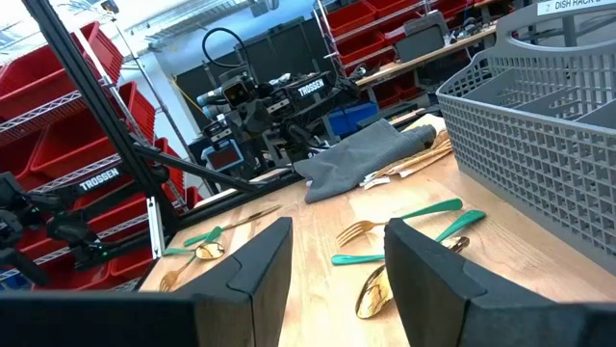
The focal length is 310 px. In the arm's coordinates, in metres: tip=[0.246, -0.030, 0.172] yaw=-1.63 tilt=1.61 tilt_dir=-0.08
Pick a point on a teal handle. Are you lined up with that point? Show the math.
Teal handle: pixel (475, 215)
Spot straight below the gripper: below the image
Error right in the image ≈ 0.127 m
Error up in the image ≈ 0.238 m
Image right, in the arm's axes = (cos(yaw), sin(yaw)) = (cos(-1.63), sin(-1.63)) = (-0.059, -0.998)
Image up, in the arm's axes = (-sin(yaw), cos(yaw)) = (0.998, -0.059)
Move = error right × image right + error up × image up = 0.127 × (-0.059, -0.998) + 0.238 × (0.998, -0.059) = (0.230, -0.141) m
New position = tip + move = (0.246, -0.030) + (0.230, -0.141) = (0.476, -0.171) m
Distance to move = √(0.230² + (-0.141)²) = 0.270 m
Lined up (within 0.02 m)? 0.270 ≥ 0.02, so no
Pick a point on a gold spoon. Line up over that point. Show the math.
Gold spoon: pixel (375, 298)
Spot straight below the gripper: below the image
Error right in the image ≈ -0.016 m
Error up in the image ≈ 0.174 m
Image right, in the arm's axes = (cos(yaw), sin(yaw)) = (cos(-1.63), sin(-1.63)) = (-0.059, -0.998)
Image up, in the arm's axes = (-sin(yaw), cos(yaw)) = (0.998, -0.059)
Move = error right × image right + error up × image up = -0.016 × (-0.059, -0.998) + 0.174 × (0.998, -0.059) = (0.175, 0.006) m
New position = tip + move = (0.246, -0.030) + (0.175, 0.006) = (0.421, -0.024) m
Distance to move = √(0.175² + 0.006²) = 0.175 m
Lined up already (within 0.02 m)? 0.175 ≥ 0.02, so no
